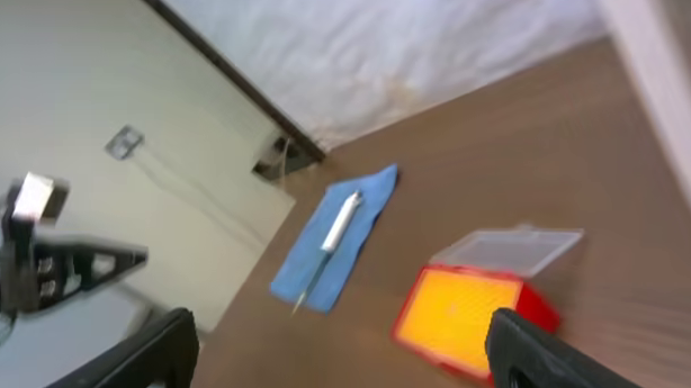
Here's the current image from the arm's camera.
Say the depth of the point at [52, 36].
Estimated at 1.568 metres.

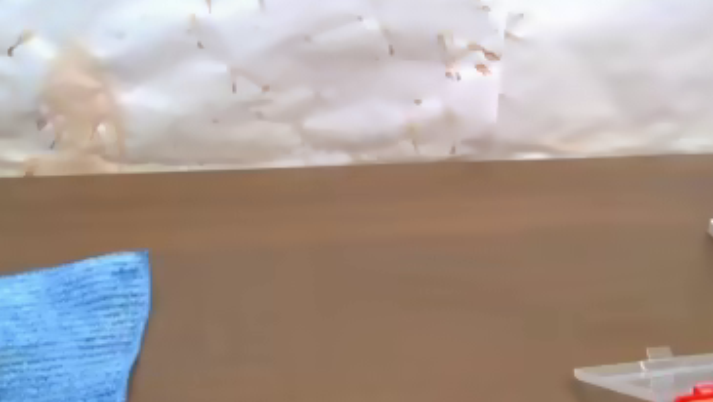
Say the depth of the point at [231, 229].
Estimated at 0.515 metres.

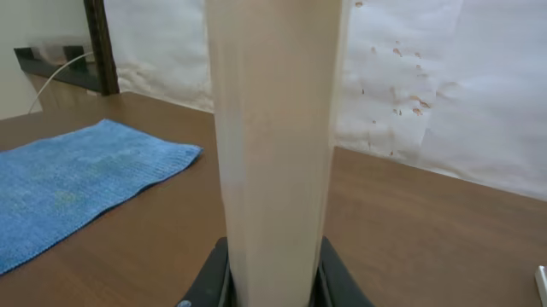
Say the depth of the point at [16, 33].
Estimated at 1.266 metres.

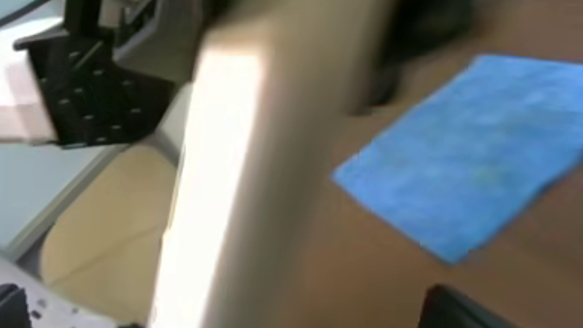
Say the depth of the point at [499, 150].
Estimated at 0.600 metres.

